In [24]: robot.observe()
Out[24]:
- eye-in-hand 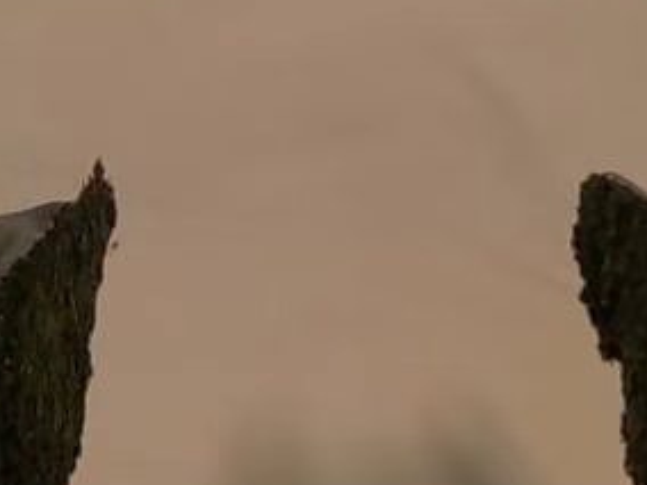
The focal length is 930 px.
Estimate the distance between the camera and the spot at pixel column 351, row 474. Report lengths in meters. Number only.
0.301
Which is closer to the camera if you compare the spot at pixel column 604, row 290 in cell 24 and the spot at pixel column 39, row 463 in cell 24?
spot at pixel column 39, row 463 in cell 24
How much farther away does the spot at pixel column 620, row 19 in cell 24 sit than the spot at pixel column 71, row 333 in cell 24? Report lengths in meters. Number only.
0.278
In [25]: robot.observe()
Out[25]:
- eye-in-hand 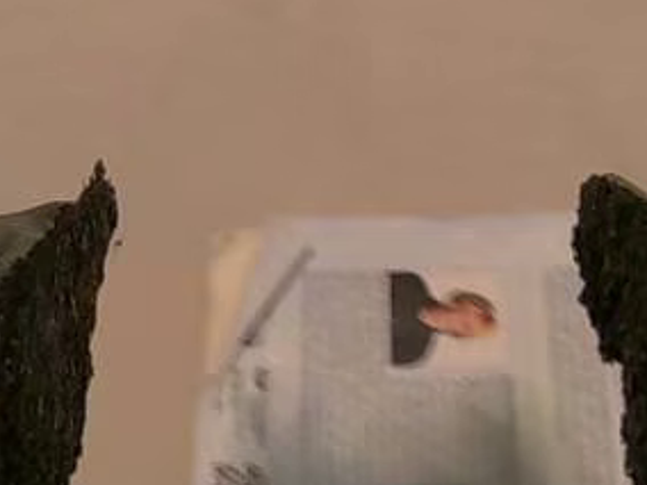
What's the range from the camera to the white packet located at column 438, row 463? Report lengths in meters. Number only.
0.316
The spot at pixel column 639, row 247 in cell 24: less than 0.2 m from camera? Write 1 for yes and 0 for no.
1
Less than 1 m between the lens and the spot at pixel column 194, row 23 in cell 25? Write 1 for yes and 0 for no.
1
